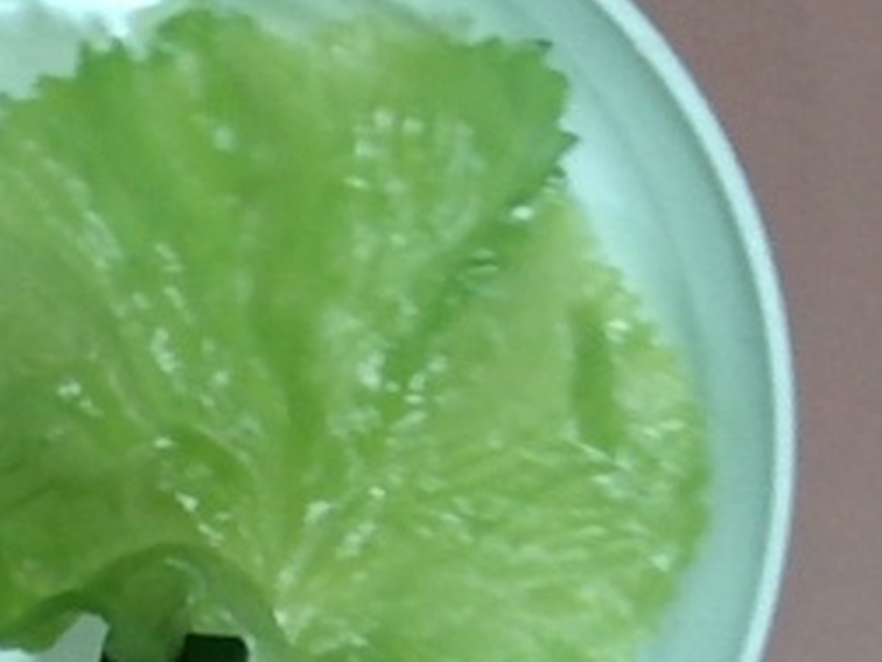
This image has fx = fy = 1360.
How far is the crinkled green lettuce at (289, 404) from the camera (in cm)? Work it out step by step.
Real span ≈ 7.9 cm
Edges: (190, 631), (455, 28)
Apparent span = √((455 - 190)² + (631 - 28)²) = 659 px
Distance = focal length · real span / apparent span = 1360 · 7.9 / 659 = 16.3 cm
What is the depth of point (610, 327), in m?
0.179
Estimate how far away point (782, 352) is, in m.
0.201
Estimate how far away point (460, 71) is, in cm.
16.7
